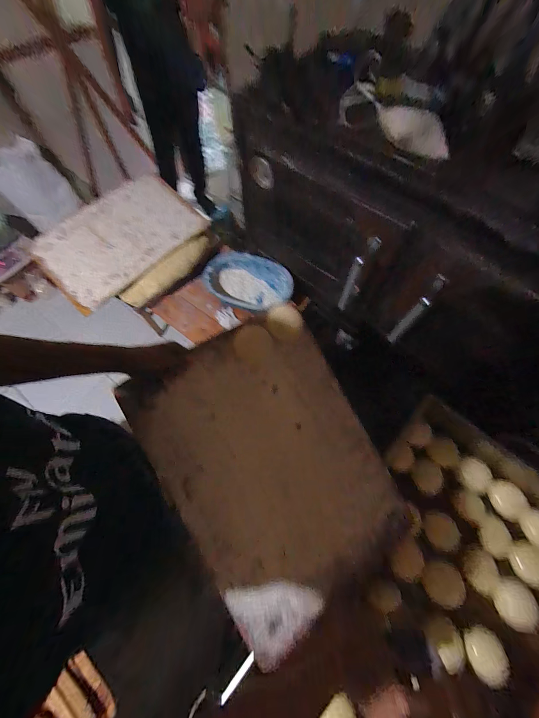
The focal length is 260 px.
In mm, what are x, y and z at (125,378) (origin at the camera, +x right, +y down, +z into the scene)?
(-291, 42, 524)

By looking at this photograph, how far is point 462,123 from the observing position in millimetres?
596

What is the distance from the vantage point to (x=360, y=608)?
0.545 meters

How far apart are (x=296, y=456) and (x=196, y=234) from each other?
92.1 centimetres

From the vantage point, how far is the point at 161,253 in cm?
104.9

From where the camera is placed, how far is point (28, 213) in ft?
5.071

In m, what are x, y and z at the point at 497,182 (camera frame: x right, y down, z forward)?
(0.469, -0.362, 0.520)

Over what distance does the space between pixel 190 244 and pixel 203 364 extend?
706 mm

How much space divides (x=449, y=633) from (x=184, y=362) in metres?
0.817

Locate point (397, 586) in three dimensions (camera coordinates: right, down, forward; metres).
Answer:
(0.293, 0.522, 0.564)

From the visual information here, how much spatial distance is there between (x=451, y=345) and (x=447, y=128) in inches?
21.77

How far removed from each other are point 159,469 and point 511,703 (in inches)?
33.91

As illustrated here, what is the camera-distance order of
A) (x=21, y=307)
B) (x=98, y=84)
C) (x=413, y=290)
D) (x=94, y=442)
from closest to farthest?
(x=94, y=442), (x=413, y=290), (x=98, y=84), (x=21, y=307)

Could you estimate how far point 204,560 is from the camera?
0.468 metres

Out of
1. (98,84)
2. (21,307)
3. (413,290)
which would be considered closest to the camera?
(413,290)

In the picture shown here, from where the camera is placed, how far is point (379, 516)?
0.535 m

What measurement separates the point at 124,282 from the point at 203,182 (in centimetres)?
128.8

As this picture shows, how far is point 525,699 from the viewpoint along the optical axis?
488 millimetres

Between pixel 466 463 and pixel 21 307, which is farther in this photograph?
pixel 21 307

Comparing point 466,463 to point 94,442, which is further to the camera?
point 466,463

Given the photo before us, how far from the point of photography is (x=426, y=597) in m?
0.541

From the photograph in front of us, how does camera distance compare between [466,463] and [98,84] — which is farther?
[98,84]

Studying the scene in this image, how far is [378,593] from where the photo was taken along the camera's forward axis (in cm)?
55.9
